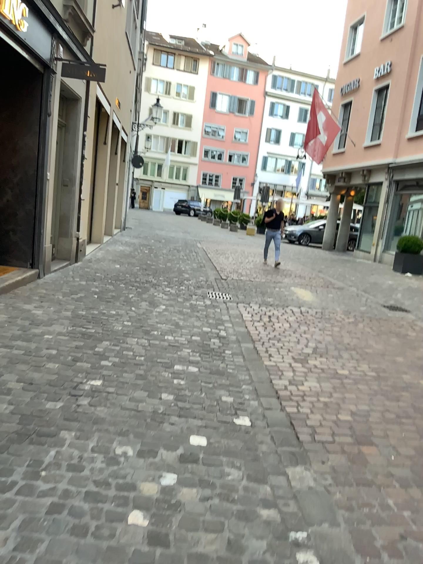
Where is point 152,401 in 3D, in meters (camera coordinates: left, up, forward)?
(0.38, -0.81, 3.04)

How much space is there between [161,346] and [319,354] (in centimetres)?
154

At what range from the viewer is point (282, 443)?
2.75 m

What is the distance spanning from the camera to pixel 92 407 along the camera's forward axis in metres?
2.80

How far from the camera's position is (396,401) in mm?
3354

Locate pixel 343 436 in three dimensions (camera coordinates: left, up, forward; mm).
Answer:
(-815, -983, 2877)

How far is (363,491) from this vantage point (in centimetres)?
229

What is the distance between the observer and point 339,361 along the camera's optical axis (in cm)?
433

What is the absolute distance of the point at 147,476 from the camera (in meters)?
2.20

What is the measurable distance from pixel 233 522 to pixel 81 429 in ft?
3.23

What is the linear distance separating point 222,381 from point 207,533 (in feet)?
5.69

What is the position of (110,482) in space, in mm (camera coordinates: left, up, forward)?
(450, -925, 2100)

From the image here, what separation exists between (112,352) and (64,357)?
411mm

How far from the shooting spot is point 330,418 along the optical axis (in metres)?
3.12

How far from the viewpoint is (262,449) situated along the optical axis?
2.64m

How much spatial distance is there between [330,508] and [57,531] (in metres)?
1.18

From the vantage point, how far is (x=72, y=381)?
3.12 m
